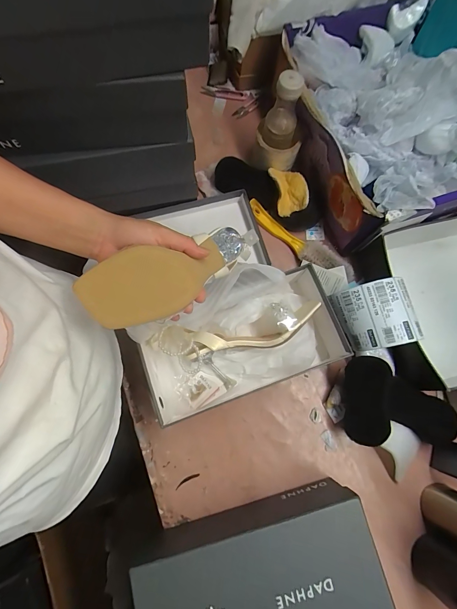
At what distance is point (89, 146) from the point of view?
0.399 metres

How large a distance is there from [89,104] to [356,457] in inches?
24.51

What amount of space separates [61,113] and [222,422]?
48.2cm

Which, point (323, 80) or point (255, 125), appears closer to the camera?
point (323, 80)

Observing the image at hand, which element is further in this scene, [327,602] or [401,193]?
[401,193]

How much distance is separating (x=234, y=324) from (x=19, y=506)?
0.322 metres

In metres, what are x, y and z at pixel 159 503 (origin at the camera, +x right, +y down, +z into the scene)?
(-0.105, 0.303, 0.477)

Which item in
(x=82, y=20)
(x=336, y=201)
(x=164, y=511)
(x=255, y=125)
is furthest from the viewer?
(x=255, y=125)

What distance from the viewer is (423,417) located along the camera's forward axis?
49.1 cm

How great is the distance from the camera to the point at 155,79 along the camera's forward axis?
0.335 m

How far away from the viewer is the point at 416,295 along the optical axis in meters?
0.626

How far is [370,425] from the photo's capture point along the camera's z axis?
0.505m

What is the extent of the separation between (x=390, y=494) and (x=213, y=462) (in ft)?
0.939

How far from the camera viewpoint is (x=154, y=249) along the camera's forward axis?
0.318 metres

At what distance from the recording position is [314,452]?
0.511 metres

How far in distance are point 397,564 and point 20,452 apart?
0.554 metres

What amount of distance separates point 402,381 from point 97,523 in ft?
3.408

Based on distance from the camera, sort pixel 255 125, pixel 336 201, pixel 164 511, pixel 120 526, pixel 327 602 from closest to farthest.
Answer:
pixel 327 602, pixel 164 511, pixel 336 201, pixel 255 125, pixel 120 526

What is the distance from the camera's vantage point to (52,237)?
0.325m

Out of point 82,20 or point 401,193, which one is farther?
point 401,193

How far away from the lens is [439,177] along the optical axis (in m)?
0.513

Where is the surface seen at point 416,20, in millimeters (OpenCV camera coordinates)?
(371, -562, 603)

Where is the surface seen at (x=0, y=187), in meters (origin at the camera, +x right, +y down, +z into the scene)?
(-0.217, -0.112, 0.290)
